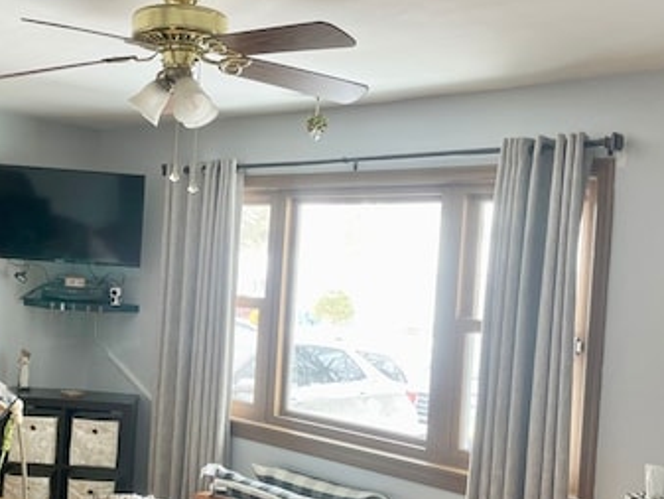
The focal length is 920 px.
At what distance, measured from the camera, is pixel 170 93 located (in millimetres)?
2628

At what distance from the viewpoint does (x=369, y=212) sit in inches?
177

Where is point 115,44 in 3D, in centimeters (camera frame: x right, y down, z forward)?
(-81, -76, 340)

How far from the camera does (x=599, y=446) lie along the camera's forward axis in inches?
141

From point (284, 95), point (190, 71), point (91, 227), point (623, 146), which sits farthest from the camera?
point (91, 227)

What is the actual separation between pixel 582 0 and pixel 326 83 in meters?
0.75

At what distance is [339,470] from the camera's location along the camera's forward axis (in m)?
4.35

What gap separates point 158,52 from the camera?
266 centimetres

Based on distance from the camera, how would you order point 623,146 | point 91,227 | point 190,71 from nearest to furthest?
point 190,71 → point 623,146 → point 91,227

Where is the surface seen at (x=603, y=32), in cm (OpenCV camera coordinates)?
(84, -67, 304)

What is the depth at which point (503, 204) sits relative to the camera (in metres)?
3.78

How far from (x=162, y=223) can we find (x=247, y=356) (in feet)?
3.22

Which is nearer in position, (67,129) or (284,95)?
(284,95)

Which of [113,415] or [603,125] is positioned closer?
[603,125]

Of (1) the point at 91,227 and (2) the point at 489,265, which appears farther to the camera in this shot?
(1) the point at 91,227

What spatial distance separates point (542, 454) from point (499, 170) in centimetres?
113

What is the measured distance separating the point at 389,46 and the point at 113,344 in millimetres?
3007

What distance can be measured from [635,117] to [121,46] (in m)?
1.92

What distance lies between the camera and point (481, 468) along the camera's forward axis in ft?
12.3

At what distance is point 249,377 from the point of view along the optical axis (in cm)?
492

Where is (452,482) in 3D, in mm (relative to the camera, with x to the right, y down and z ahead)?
(509, 996, 3952)

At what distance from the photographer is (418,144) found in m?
4.21

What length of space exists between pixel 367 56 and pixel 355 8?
1.92ft
